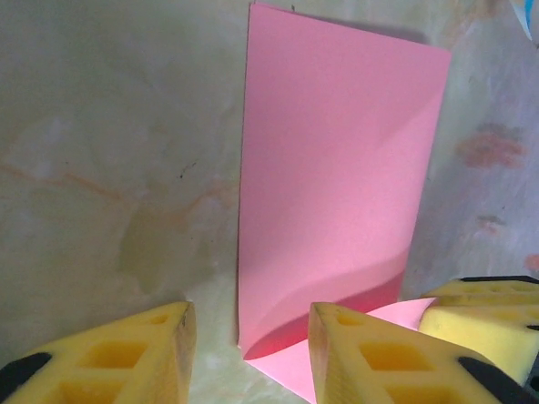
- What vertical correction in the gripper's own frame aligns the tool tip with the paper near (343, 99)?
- Up by 39 millimetres.
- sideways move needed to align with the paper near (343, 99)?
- Right by 30 millimetres.
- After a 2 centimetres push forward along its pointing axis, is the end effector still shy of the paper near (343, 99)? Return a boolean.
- True
